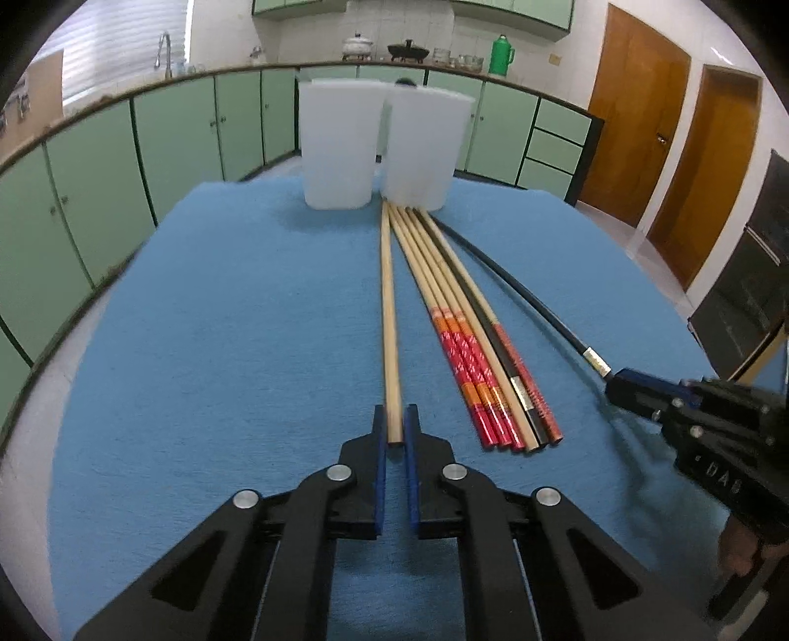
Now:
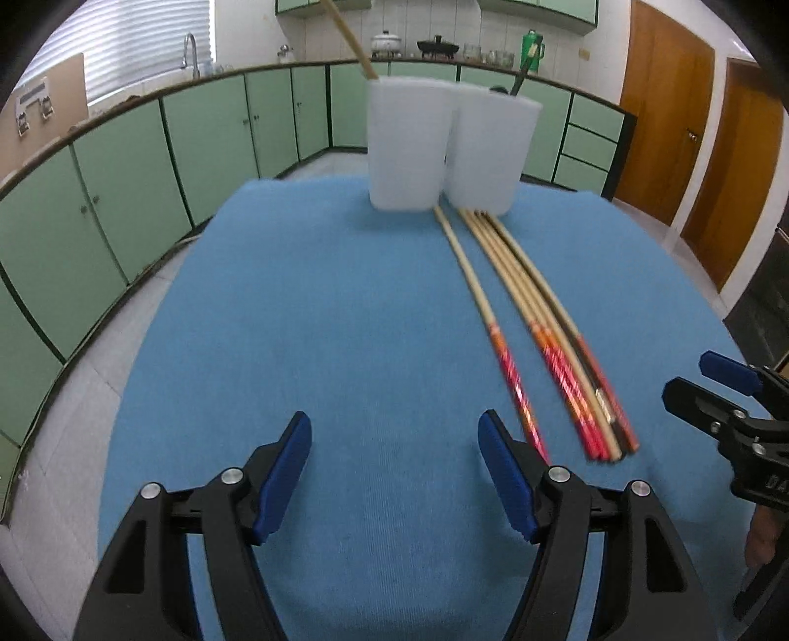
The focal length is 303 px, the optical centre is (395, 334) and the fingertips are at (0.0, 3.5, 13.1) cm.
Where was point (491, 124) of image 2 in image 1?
[421, 121]
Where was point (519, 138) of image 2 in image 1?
[449, 134]
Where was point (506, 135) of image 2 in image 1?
[435, 132]
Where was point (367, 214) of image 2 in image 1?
[304, 213]
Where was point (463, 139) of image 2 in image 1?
[392, 137]
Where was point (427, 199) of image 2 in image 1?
[359, 198]
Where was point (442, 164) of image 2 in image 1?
[374, 163]
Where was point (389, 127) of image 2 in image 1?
[320, 126]
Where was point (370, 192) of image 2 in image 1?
[304, 191]
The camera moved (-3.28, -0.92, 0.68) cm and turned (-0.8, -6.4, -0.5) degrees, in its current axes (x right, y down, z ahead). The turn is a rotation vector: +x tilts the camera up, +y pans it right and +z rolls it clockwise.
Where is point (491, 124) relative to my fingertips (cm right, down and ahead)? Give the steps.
Match in image 1: (421, 121)
Lens distortion: too large to triangulate
Depth by eye ≈ 19.3 cm
Right of the camera ≈ 7.9 cm
Down from the camera ≈ -17.2 cm
From the fingertips = (right, down, depth) − fingertips = (7.9, -17.2, 19.3) − (0.0, 3.5, 13.1) = (7.9, -20.7, 6.2) cm
Between the fingers? no
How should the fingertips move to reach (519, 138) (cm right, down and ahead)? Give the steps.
Match in image 1: (449, 134)
Lens distortion: too large to triangulate
Depth by eye ≈ 20.3 cm
Right of the camera ≈ 10.7 cm
Down from the camera ≈ -16.8 cm
From the fingertips = (right, down, depth) − fingertips = (10.7, -16.8, 20.3) − (0.0, 3.5, 13.1) = (10.7, -20.3, 7.2) cm
Between the fingers? no
